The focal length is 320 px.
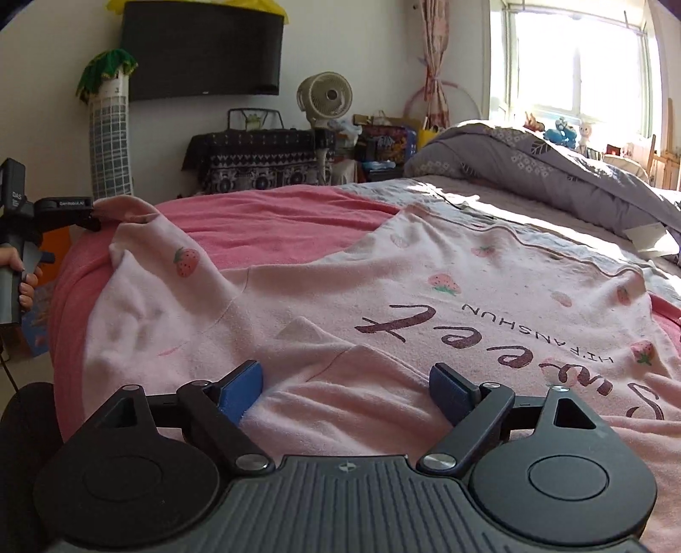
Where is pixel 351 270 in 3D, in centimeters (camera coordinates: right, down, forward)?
(0.3, -1.7, 23.9)

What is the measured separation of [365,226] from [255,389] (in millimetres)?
318

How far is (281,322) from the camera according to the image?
0.619 feet

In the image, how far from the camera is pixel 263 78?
1.357m

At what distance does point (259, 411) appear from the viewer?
0.113m

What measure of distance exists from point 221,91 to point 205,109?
0.403ft

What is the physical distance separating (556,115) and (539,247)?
2.917 m

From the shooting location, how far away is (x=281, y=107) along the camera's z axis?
159.4 cm

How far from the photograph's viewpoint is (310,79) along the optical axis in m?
1.280

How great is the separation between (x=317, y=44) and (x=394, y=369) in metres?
2.134

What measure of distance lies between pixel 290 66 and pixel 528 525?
2038 mm

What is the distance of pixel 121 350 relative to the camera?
5.54 inches

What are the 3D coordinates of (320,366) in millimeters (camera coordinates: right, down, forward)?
(-13, 36, 154)

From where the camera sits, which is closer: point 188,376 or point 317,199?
point 188,376

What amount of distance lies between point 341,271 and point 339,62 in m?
2.151

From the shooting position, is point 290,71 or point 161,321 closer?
point 161,321

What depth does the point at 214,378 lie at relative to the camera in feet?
0.467

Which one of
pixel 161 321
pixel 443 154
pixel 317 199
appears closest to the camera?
pixel 161 321

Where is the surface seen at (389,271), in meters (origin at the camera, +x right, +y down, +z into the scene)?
(0.035, -0.018, 0.259)

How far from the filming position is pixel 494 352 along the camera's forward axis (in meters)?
0.178

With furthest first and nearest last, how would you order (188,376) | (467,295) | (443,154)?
(443,154) > (467,295) > (188,376)

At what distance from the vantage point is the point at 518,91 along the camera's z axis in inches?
90.78

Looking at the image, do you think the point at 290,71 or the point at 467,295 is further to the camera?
the point at 290,71
